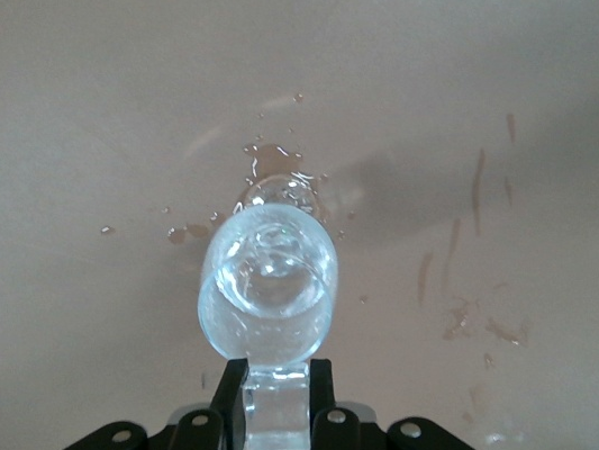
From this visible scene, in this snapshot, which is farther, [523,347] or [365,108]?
[523,347]

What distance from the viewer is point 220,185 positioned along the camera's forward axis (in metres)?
0.389

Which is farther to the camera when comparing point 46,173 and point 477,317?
point 477,317

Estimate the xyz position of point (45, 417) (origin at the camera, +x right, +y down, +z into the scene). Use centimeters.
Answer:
(-26.8, 20.4, 46.1)

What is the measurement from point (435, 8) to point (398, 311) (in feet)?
0.884

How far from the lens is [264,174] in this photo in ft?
1.268

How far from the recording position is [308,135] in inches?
14.81

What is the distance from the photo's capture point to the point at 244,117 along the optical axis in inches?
14.69

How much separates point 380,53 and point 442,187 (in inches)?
5.03

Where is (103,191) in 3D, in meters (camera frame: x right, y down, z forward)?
(-0.175, -0.030, 0.392)

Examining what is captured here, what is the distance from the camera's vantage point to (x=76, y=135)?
0.379 metres

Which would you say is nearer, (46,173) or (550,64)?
(550,64)

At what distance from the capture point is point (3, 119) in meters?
0.376

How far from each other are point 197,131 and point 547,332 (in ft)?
1.275

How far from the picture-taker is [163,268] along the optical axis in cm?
41.2

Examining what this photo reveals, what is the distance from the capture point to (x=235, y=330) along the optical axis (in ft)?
0.648
